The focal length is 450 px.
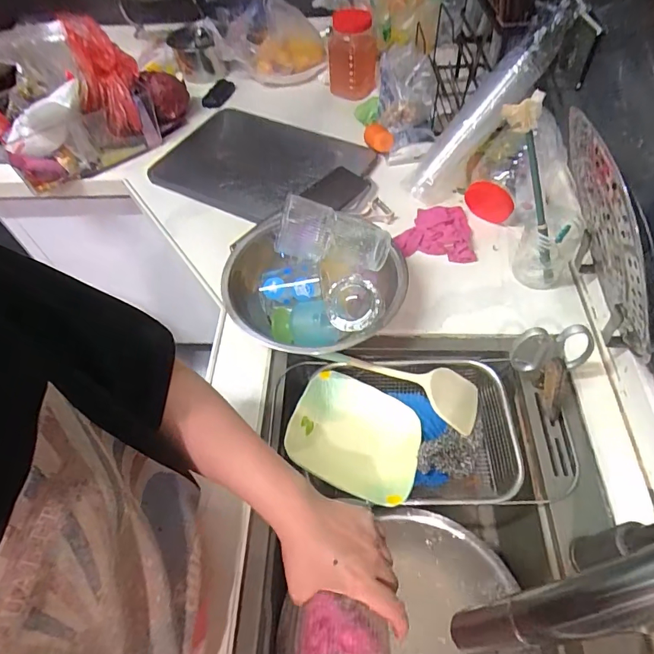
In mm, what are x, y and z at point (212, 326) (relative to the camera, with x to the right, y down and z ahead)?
(-309, -2, 1204)

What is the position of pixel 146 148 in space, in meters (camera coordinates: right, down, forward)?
(-0.422, -0.418, 1.044)

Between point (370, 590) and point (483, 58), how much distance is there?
3.992 ft

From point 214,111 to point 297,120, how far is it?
0.25 m

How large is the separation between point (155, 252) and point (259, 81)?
0.55 meters

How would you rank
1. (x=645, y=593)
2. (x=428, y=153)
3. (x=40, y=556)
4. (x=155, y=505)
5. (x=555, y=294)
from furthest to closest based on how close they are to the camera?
(x=428, y=153)
(x=555, y=294)
(x=155, y=505)
(x=40, y=556)
(x=645, y=593)

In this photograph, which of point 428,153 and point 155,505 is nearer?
point 155,505

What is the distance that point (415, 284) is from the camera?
29.25 inches

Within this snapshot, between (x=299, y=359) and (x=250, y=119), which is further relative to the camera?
(x=250, y=119)

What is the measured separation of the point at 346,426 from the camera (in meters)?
0.68

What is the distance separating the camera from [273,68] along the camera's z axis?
1158 millimetres

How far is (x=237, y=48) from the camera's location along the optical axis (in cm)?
117.5

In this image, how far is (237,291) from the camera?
70.5cm

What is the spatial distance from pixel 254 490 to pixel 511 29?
94.0cm

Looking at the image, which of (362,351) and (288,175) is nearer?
(362,351)

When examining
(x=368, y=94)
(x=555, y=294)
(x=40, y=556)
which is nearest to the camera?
(x=40, y=556)

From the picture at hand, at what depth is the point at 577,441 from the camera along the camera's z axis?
609 millimetres

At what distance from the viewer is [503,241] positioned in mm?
822

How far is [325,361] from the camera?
70.2 centimetres

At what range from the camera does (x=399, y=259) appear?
0.69m

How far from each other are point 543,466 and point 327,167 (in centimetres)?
70.1

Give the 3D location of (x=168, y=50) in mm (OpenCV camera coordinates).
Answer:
(-447, -780, 1257)

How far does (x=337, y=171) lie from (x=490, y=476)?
0.65m
